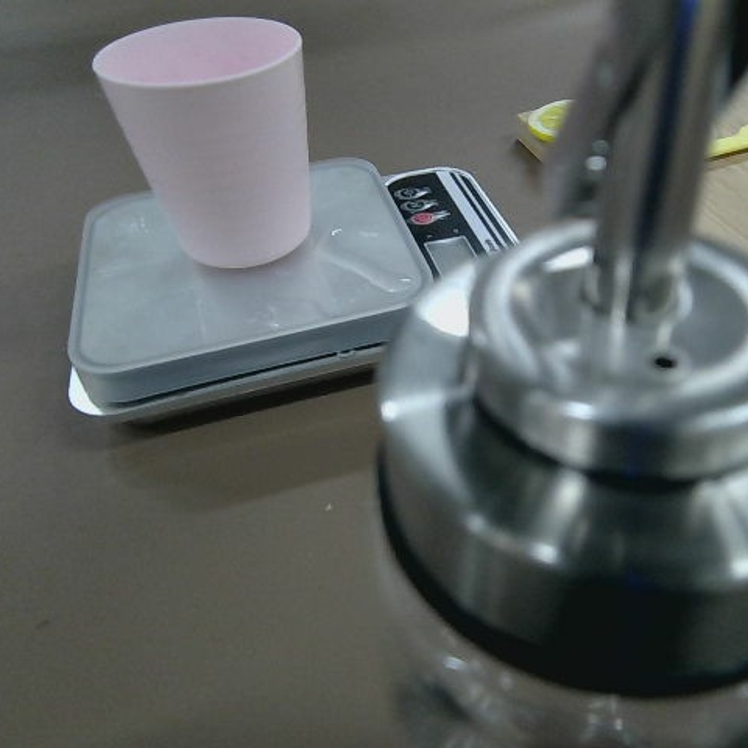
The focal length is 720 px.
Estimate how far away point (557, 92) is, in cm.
54.0
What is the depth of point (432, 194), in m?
0.393
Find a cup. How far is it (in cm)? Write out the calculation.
Pixel: (206, 92)
Opposite edges: (133, 148), (306, 137)
Span in the image = sqrt((306 - 133)^2 + (148 - 137)^2) = 173 px
Real span ≈ 6.5 cm
Depth = focal length * real span / span in the image = 720 * 6.5 / 173 = 27.1 cm
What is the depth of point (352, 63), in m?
0.602
